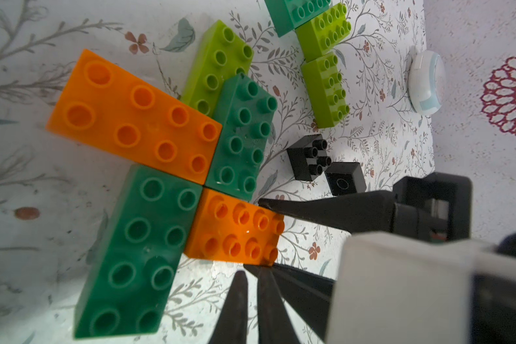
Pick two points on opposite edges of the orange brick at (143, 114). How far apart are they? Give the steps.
Real span: about 3.0 cm
Edge pixels: (123, 157), (156, 89)
Span in pixels = sqrt((156 - 123)^2 + (157 - 89)^2) = 76 px
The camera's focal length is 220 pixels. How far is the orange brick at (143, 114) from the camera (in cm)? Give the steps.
Distance from the camera = focal length * real span / span in pixels = 220 * 3.0 / 76 = 8.7 cm
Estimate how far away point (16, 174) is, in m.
0.09
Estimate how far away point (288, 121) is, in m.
0.20
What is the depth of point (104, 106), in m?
0.08
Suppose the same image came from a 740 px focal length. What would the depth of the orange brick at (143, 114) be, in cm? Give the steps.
Distance from the camera = focal length * real span / span in pixels = 740 * 3.0 / 76 = 29.2 cm
